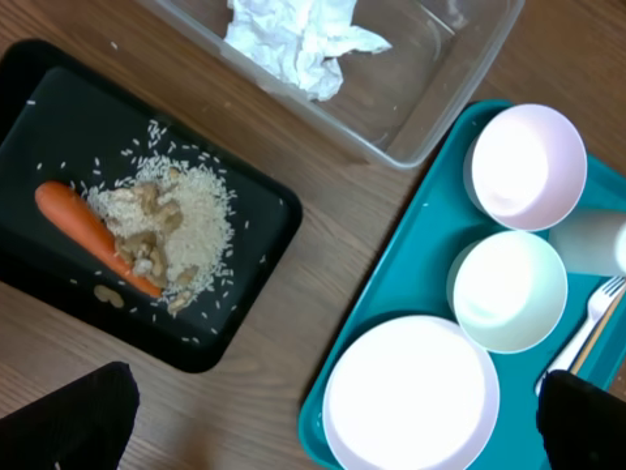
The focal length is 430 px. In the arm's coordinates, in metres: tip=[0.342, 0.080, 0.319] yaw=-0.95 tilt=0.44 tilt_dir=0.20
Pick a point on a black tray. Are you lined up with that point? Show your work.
Black tray: at (84, 119)
Going straight down, the gripper lands at: (275, 250)
Gap right in the image ≈ -0.169 m
Gap up in the image ≈ 0.118 m
Image right, in the arm's axes = (cos(yaw), sin(yaw)) = (cos(-0.95), sin(-0.95)) = (0.582, -0.813)
Image up, in the arm's axes = (-sin(yaw), cos(yaw)) = (0.813, 0.582)
Move = gap right · image right + gap up · image up = -0.169 · (0.582, -0.813) + 0.118 · (0.813, 0.582) = (-0.002, 0.206) m
New position = tip + move = (0.342, 0.080) + (-0.002, 0.206) = (0.340, 0.286) m
Distance to move = √((-0.002)² + 0.206²) = 0.206 m
Lined up (within 0.02 m)? 0.206 ≥ 0.02, so no
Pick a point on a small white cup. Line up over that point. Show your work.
Small white cup: at (524, 171)
Going straight down, the gripper lands at: (275, 250)
Gap right in the image ≈ 0.255 m
Gap up in the image ≈ 0.082 m
Image right, in the arm's axes = (cos(yaw), sin(yaw)) = (cos(-0.95), sin(-0.95)) = (0.582, -0.813)
Image up, in the arm's axes = (-sin(yaw), cos(yaw)) = (0.813, 0.582)
Move = gap right · image right + gap up · image up = 0.255 · (0.582, -0.813) + 0.082 · (0.813, 0.582) = (0.215, -0.160) m
New position = tip + move = (0.342, 0.080) + (0.215, -0.160) = (0.557, -0.080) m
Distance to move = √(0.215² + (-0.160)²) = 0.268 m
Lined up already (within 0.02 m)? 0.268 ≥ 0.02, so no
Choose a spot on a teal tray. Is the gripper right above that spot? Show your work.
Teal tray: at (444, 223)
Going straight down, the gripper lands at: (275, 250)
Gap right in the image ≈ 0.174 m
Gap up in the image ≈ 0.027 m
Image right, in the arm's axes = (cos(yaw), sin(yaw)) = (cos(-0.95), sin(-0.95)) = (0.582, -0.813)
Image up, in the arm's axes = (-sin(yaw), cos(yaw)) = (0.813, 0.582)
Move = gap right · image right + gap up · image up = 0.174 · (0.582, -0.813) + 0.027 · (0.813, 0.582) = (0.123, -0.126) m
New position = tip + move = (0.342, 0.080) + (0.123, -0.126) = (0.465, -0.046) m
Distance to move = √(0.123² + (-0.126)²) = 0.176 m
Lined up (within 0.02 m)? 0.176 ≥ 0.02, so no
